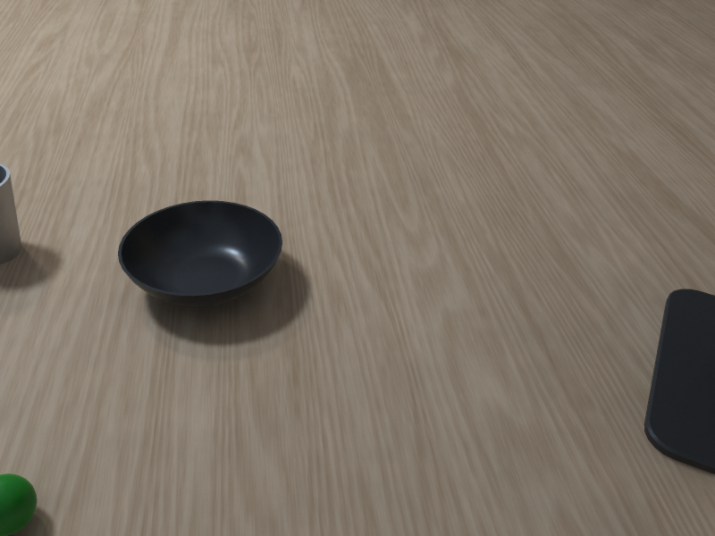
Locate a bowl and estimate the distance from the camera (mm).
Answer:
(200,252), 701 mm

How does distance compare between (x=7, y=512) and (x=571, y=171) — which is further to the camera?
(x=571, y=171)

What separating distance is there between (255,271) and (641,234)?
432 millimetres

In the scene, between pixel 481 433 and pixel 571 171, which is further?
pixel 571 171

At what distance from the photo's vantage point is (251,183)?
0.820m

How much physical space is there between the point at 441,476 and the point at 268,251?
283 millimetres

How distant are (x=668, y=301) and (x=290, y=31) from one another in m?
0.847

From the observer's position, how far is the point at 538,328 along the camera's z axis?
63.8cm

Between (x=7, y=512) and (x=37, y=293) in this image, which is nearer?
(x=7, y=512)

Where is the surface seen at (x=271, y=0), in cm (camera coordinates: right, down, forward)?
(-17.3, -53.7, 137.3)

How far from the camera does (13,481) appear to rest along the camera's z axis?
1.466ft

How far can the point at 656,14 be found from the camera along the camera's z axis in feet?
4.602

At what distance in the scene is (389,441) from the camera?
0.529 meters

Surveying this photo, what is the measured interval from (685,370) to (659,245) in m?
0.205

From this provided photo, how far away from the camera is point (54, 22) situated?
1.223 m

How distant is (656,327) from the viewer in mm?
646

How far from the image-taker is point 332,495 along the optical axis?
1.607ft

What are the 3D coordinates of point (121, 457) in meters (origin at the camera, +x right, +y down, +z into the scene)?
(-0.175, 0.141, 0.508)
